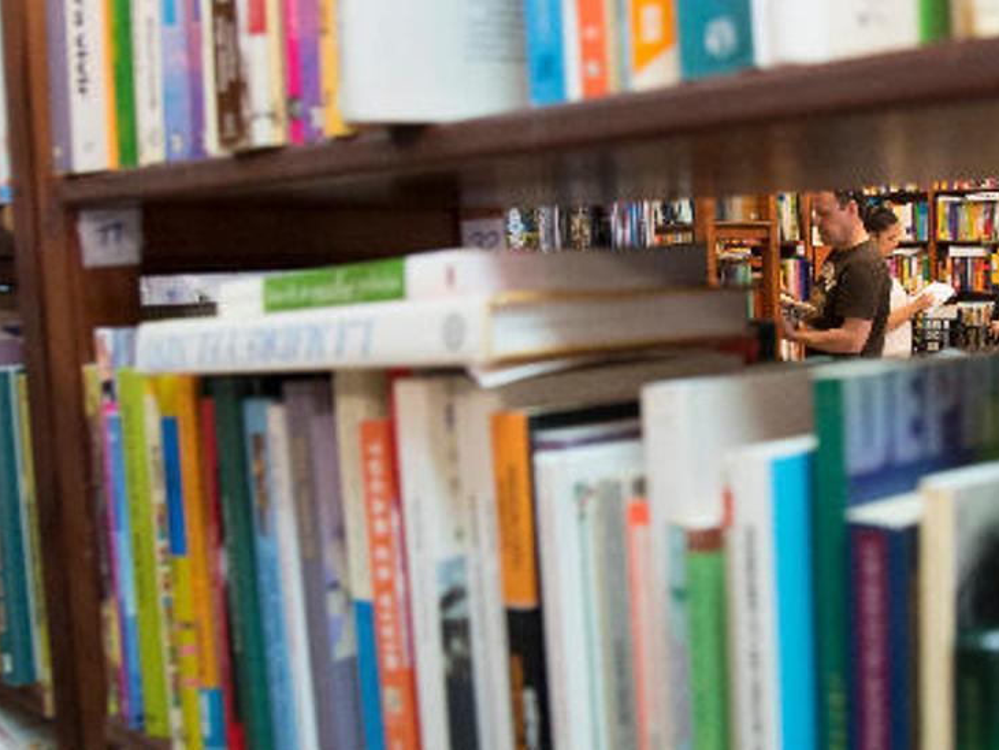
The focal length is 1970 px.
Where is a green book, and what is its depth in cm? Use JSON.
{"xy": [143, 542], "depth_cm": 119.1}
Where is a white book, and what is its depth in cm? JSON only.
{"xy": [441, 331], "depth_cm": 99.7}
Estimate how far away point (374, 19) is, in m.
0.994
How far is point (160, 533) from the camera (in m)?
1.178
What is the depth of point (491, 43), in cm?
101.0
